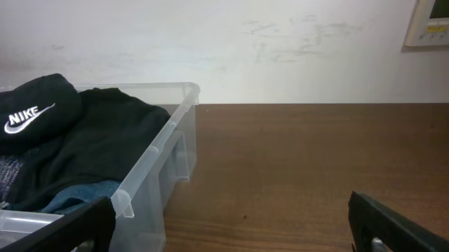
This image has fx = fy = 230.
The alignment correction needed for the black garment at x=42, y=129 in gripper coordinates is 0.195 metres left and 0.034 metres down.
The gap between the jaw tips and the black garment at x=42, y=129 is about 0.246 metres.
